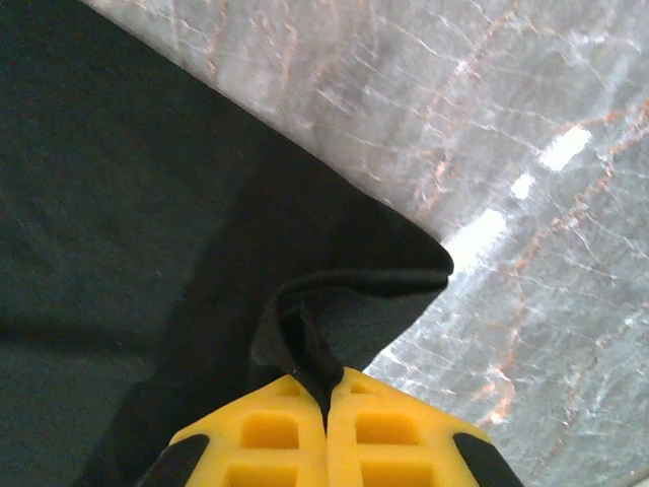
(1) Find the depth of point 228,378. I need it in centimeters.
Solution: 18.2 centimeters
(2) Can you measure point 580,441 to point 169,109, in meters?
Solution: 0.237 meters
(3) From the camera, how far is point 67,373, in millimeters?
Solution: 185 millimeters
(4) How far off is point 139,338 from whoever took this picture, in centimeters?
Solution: 17.7 centimeters
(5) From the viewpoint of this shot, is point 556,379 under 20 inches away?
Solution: yes
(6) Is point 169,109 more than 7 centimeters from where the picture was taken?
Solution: yes
